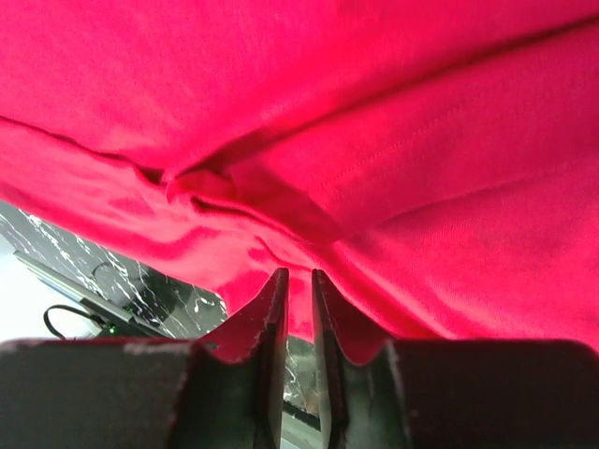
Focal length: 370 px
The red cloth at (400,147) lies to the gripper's right.
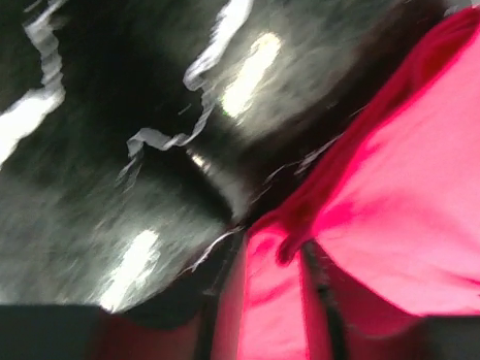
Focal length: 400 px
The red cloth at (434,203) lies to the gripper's right.
